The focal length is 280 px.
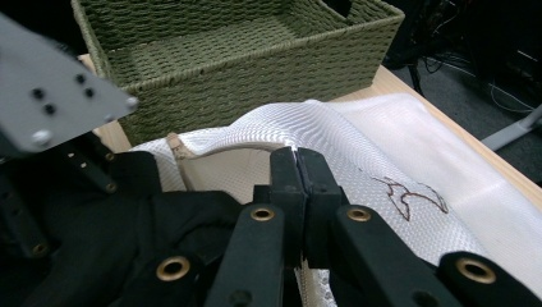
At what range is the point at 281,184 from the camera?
3.23 inches

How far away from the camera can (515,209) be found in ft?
1.034

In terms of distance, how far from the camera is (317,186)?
8.1 centimetres

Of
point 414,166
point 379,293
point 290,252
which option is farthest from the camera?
point 414,166

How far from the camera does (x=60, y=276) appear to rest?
0.141 m

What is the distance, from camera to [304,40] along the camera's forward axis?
1.017ft

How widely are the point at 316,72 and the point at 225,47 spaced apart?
0.205m

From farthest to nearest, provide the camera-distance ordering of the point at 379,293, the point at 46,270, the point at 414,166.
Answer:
the point at 414,166 → the point at 46,270 → the point at 379,293

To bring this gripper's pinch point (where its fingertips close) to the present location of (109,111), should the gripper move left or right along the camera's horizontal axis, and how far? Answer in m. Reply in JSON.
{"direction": "left", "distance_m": 0.089}

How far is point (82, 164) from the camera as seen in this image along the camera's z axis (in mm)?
176

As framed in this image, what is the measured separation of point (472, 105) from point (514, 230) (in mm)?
1286

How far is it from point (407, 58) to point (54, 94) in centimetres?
158.6

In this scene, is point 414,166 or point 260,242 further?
point 414,166

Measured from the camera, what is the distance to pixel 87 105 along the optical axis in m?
0.128

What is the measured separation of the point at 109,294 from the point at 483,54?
1.814m

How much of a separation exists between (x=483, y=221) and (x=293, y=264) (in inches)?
12.90

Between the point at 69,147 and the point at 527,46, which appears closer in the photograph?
the point at 69,147

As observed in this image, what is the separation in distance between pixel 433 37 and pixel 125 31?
154.4 centimetres

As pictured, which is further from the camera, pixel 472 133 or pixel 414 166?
pixel 472 133

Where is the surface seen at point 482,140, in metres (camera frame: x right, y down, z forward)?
(0.908, -0.056, 1.181)

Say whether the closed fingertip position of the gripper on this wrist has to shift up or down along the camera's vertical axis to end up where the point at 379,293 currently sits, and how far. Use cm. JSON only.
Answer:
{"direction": "down", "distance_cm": 1.9}

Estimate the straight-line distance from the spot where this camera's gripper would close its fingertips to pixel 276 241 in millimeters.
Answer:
53

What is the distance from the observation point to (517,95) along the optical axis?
4.521 ft

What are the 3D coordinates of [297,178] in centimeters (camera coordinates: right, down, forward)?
(0.8, 0.8, 8.7)

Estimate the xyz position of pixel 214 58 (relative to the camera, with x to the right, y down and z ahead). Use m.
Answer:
(-0.095, -0.160, 0.468)

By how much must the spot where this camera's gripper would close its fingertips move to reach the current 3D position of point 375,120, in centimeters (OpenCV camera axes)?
(14.4, -5.4, 29.3)

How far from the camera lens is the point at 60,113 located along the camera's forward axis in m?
0.117
